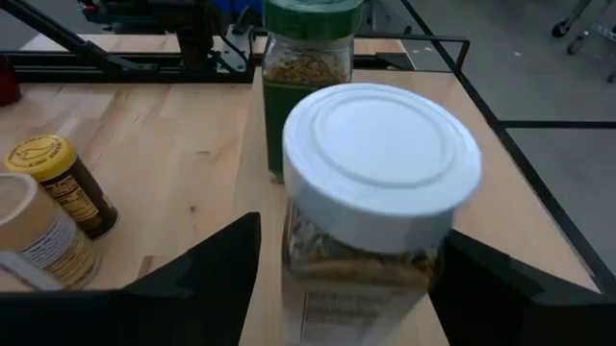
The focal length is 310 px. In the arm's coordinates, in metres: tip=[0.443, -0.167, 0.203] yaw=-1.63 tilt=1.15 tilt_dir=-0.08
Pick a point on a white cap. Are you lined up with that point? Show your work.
White cap: at (383, 155)
Where the gripper would land, going straight down: (340, 228)
Gap right in the image ≈ 0.004 m
Gap up in the image ≈ -0.014 m (measured in the arm's xy plane; from this camera angle, the point appears above the landing spot)
Image right, in the arm's axes = (cos(yaw), sin(yaw)) = (cos(-1.63), sin(-1.63)) = (-0.059, -0.998)
Image up, in the arm's axes = (-sin(yaw), cos(yaw)) = (0.998, -0.059)
Move = gap right × image right + gap up × image up = 0.004 × (-0.059, -0.998) + (-0.014) × (0.998, -0.059) = (-0.014, -0.003) m
Goal = tip + move = (0.443, -0.167) + (-0.014, -0.003) = (0.429, -0.170) m
Distance to move = √((-0.014)² + (-0.003)²) = 0.014 m
Lined up (within 0.02 m)? 0.014 < 0.02, so yes
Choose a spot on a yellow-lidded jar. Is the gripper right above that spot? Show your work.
Yellow-lidded jar: at (43, 158)
Where the gripper would land, going straight down: (340, 228)
Gap right in the image ≈ -0.230 m
Gap up in the image ≈ 0.131 m
Image right, in the arm's axes = (cos(yaw), sin(yaw)) = (cos(-1.63), sin(-1.63)) = (-0.059, -0.998)
Image up, in the arm's axes = (-sin(yaw), cos(yaw)) = (0.998, -0.059)
Move = gap right × image right + gap up × image up = -0.230 × (-0.059, -0.998) + 0.131 × (0.998, -0.059) = (0.144, 0.222) m
Goal = tip + move = (0.443, -0.167) + (0.144, 0.222) = (0.587, 0.055) m
Distance to move = √(0.144² + 0.222²) = 0.265 m
Lined up (within 0.02 m)? 0.265 ≥ 0.02, so no
